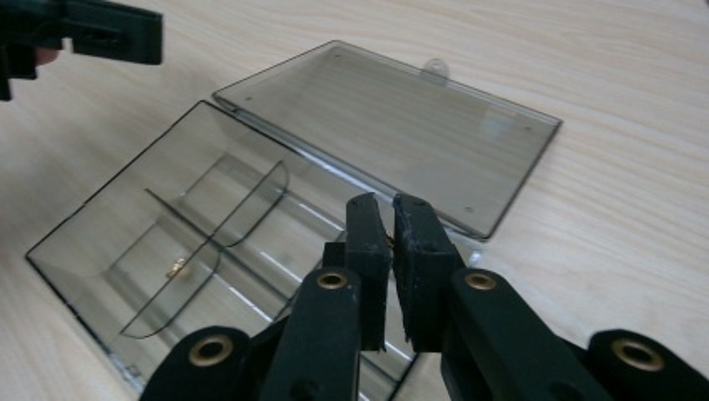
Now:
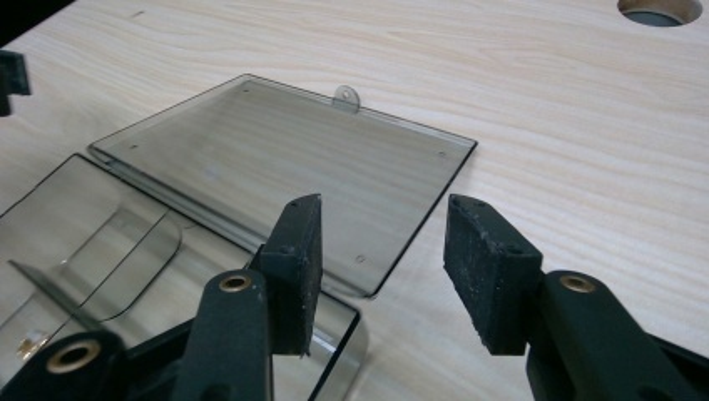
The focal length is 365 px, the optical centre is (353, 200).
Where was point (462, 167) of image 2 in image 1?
[549, 143]
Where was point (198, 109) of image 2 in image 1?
[290, 70]
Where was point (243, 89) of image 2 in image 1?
[334, 54]
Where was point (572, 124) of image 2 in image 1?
[653, 111]
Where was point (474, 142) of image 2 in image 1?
[558, 121]
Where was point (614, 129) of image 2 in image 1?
[695, 119]
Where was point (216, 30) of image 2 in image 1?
out of view
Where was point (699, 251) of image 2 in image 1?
out of view
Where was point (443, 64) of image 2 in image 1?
[528, 45]
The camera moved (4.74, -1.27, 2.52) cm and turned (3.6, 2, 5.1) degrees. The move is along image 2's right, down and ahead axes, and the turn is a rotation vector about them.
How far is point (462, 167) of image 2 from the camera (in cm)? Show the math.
Match in image 1: (549, 143)
Lens distortion: small
With the camera's turn undone = (549, 143) rotated by (-3.6, -2, -5.1) degrees = (527, 151)
Disparity in x = 527 - 462 = 65 px
Pixels from centre = 527 - 353 = 174 px
Depth = (focal length * move right - pixels from centre * move ahead) / disparity = (365 * 4.74 - 174 * 2.52) / 65 = (1730.1 - 438.48) / 65 = 1291.62 / 65 = 19.9 cm
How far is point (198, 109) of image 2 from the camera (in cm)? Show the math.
Match in image 1: (290, 70)
Lens distortion: small
With the camera's turn undone = (290, 70) rotated by (-3.6, -2, -5.1) degrees = (268, 101)
Disparity in x = 268 - 198 = 70 px
Pixels from centre = 268 - 353 = -85 px
Depth = (focal length * move right - pixels from centre * move ahead) / disparity = (365 * 4.74 - (-85) * 2.52) / 70 = (1730.1 - (-214.2)) / 70 = 1944.3 / 70 = 27.8 cm
